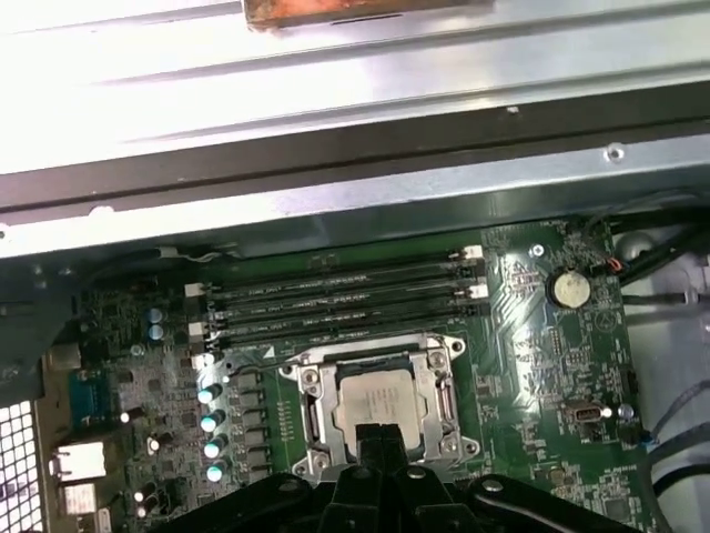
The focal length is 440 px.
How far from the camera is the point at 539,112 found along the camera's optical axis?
9.6 centimetres

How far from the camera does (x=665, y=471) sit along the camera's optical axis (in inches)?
9.77

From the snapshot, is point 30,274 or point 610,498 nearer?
point 30,274

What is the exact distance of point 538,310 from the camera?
9.60 inches

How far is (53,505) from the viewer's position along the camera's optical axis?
0.209 m

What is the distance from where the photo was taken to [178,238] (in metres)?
0.102

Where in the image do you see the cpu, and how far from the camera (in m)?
(377,403), 0.233 m

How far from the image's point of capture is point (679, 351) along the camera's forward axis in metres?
0.256

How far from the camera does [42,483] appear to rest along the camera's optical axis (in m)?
0.205

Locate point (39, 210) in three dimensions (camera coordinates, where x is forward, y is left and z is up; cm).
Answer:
(9.7, 7.0, 1.4)

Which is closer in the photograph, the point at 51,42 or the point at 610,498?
the point at 610,498

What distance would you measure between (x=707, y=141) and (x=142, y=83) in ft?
0.953

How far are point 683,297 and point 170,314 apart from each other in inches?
11.73

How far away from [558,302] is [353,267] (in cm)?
11.4

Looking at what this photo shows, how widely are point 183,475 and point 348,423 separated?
0.097 m

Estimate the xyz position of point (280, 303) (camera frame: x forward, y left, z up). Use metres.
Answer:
(0.243, 0.040, -0.018)

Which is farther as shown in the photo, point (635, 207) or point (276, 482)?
point (635, 207)

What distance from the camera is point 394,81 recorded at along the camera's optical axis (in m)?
0.275
